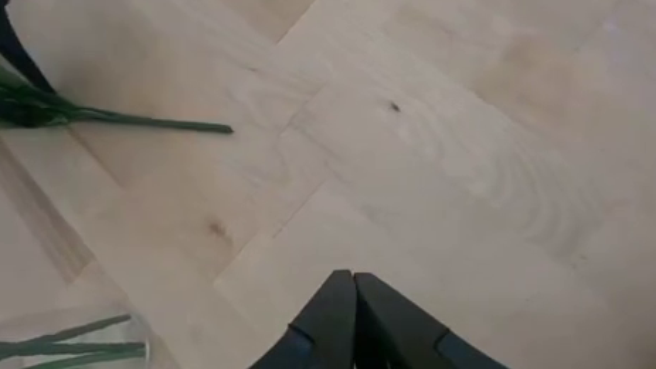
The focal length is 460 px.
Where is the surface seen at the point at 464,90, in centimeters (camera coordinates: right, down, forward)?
(8.0, -5.5, 27.7)

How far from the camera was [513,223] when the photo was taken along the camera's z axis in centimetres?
25.1

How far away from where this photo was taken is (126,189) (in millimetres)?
312

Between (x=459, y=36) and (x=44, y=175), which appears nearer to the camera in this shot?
(x=459, y=36)

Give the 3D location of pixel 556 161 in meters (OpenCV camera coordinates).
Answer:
(0.124, -0.012, 0.255)

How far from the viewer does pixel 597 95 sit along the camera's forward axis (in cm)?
26.0

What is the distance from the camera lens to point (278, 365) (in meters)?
0.061

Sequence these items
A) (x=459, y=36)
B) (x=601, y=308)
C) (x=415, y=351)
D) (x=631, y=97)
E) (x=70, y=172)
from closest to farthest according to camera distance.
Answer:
(x=415, y=351)
(x=601, y=308)
(x=631, y=97)
(x=459, y=36)
(x=70, y=172)

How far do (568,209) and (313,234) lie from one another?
0.140 meters

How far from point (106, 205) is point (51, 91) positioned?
106 millimetres

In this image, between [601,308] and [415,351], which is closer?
[415,351]

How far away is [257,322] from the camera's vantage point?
0.877 ft

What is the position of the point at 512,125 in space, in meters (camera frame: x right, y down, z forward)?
(0.104, -0.033, 0.265)

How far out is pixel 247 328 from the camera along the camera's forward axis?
268 mm

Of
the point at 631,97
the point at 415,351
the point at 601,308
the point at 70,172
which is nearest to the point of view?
the point at 415,351

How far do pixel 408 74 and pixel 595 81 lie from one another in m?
0.103

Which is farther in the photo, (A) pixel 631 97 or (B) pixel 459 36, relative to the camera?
(B) pixel 459 36

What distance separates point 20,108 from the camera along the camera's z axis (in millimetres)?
332

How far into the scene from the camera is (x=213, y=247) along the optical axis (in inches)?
11.26

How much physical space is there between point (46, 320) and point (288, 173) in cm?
19.5

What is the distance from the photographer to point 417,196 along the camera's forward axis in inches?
10.49

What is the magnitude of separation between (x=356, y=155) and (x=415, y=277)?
0.080 metres

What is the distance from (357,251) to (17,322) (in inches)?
9.59
